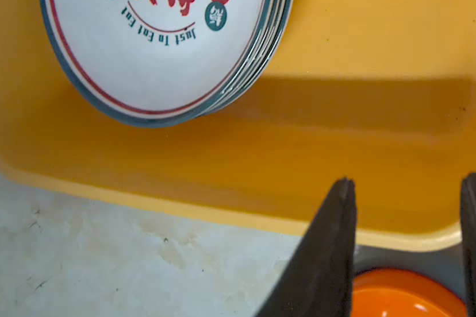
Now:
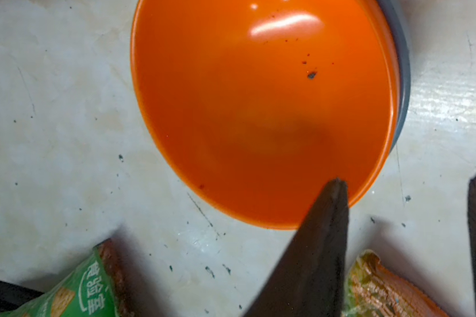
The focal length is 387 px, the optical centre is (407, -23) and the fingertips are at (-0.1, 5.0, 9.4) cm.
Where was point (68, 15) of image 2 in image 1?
[200, 277]
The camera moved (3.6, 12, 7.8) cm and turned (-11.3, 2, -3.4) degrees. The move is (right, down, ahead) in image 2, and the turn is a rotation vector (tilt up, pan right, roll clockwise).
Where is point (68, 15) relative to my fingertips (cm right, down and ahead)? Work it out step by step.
In image 1: (200, 277)
Lens distortion: small, but non-square pixels can throw off triangulation
Depth: about 24.5 cm
Right of the camera = (x - centre x) * depth / focal length = (68 - 407) * 24.5 / 387 = -21.5 cm
Down from the camera = (y - centre y) * depth / focal length = (15 - (-23)) * 24.5 / 387 = 2.4 cm
From the fingertips = (right, down, depth) - fingertips = (-21.5, 2.4, 24.5) - (-0.1, 5.0, 9.4) = (-21.4, -2.6, 15.1) cm
Between the fingers? no
